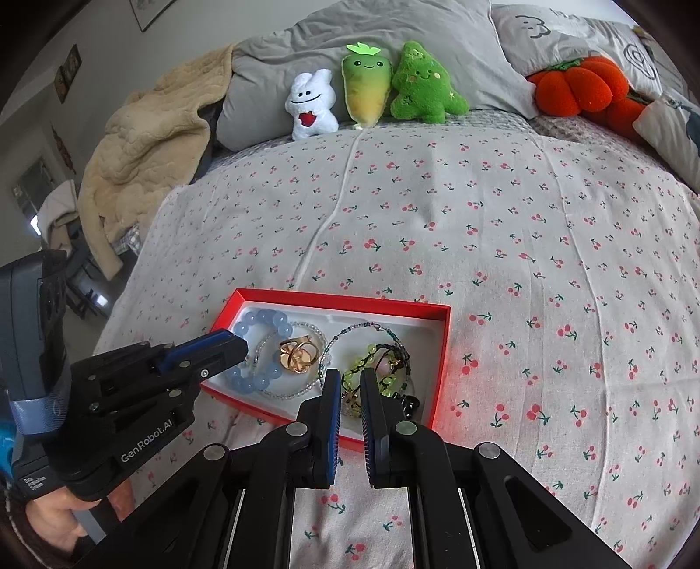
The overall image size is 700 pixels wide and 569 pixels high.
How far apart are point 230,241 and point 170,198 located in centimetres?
44.8

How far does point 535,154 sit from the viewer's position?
27.0cm

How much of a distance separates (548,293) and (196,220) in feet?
1.938

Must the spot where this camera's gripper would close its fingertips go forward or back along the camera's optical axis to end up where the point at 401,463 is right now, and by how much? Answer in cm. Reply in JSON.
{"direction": "back", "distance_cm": 5.9}

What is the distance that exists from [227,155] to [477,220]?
83.1 cm

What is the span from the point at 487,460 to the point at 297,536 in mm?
161

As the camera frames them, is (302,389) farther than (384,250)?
No

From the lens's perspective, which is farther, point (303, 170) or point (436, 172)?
point (303, 170)

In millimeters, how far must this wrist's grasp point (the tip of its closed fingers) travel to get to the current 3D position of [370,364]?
40

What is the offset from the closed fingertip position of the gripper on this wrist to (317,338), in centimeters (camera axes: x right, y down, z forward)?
(-2.6, -1.4, 6.3)

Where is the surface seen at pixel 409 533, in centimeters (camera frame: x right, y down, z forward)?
(3.7, 14.3, 12.5)

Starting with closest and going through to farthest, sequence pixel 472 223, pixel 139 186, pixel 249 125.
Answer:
pixel 472 223 → pixel 249 125 → pixel 139 186

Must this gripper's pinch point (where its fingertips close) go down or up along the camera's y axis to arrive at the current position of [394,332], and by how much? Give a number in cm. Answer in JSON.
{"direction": "up", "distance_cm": 2.0}

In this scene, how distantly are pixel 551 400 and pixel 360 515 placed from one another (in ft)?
0.505

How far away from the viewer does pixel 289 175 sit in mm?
393

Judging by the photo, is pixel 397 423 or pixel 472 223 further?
pixel 472 223

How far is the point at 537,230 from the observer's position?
0.237 meters

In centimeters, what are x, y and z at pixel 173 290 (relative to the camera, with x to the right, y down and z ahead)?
(-27.0, -2.6, 34.6)

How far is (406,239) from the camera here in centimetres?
25.7

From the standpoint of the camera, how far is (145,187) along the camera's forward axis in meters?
0.685

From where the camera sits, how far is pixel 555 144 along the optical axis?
10.82 inches

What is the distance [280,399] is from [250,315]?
0.267ft

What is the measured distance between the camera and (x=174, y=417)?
9.6cm

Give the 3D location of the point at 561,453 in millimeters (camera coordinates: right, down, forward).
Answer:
(141, 98, 120)

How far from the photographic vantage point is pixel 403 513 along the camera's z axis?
5.30 inches

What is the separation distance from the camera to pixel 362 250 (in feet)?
0.884

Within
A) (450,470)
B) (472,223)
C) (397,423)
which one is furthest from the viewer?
(472,223)
